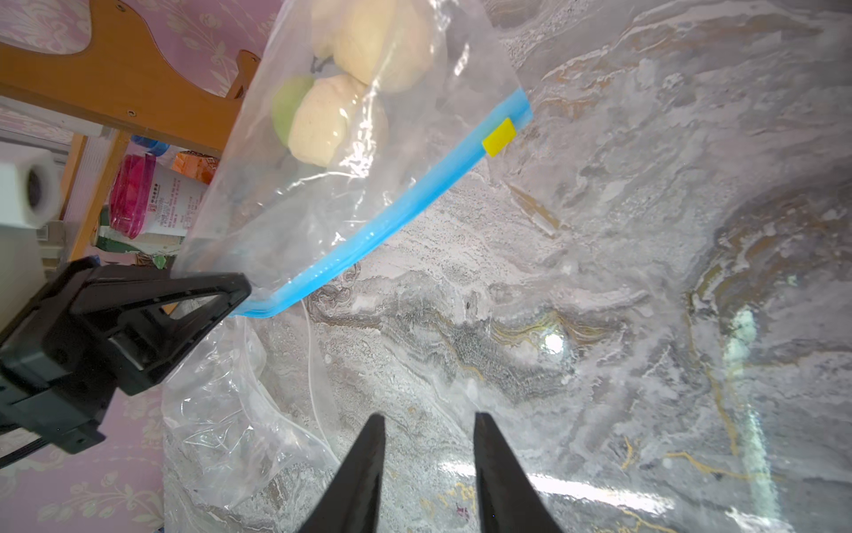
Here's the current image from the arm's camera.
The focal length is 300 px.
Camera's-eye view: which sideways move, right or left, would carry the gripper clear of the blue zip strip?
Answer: right
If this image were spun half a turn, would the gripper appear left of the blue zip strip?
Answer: yes
